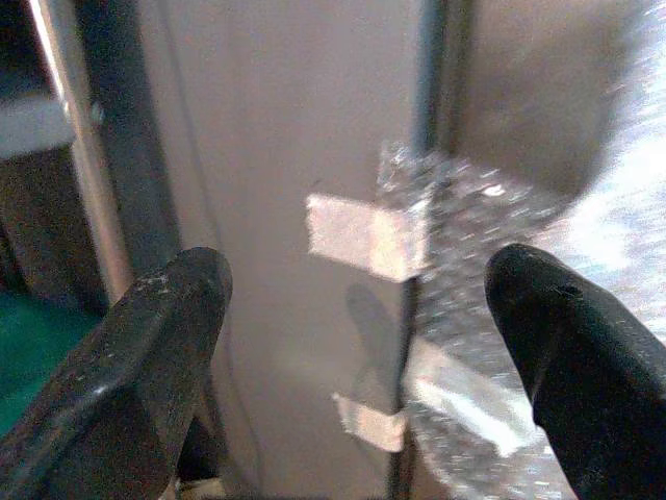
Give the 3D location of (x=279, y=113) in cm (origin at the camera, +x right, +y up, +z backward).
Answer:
(-2.9, 6.9, -21.8)

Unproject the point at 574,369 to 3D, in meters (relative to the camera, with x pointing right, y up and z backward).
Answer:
(0.038, -0.019, -0.068)

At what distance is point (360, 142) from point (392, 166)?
0.019m

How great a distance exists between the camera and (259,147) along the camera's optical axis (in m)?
0.237

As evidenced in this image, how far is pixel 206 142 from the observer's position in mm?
261

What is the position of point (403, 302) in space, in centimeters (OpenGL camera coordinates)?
(3.5, -2.9, -22.7)

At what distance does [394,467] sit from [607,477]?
283 mm

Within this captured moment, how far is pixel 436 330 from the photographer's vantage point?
0.215 metres

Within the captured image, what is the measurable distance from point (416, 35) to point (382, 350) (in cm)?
16.9

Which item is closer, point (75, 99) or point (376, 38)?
point (376, 38)

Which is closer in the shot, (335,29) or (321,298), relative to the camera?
(335,29)

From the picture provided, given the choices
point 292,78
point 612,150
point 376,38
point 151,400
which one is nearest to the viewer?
point 151,400

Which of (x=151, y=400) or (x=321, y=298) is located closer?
(x=151, y=400)

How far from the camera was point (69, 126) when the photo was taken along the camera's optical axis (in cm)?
24.1

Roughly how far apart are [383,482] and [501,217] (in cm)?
26.4

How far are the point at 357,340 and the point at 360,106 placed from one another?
142 mm

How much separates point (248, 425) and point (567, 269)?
42.9 centimetres

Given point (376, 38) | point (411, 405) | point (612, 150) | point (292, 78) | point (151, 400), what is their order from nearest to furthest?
point (151, 400), point (612, 150), point (376, 38), point (292, 78), point (411, 405)

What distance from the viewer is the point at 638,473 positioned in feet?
0.187

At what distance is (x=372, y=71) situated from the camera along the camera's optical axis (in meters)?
0.179

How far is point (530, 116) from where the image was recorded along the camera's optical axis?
148mm

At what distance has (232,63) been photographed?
22.2cm

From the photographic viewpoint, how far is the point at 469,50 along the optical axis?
0.154 m
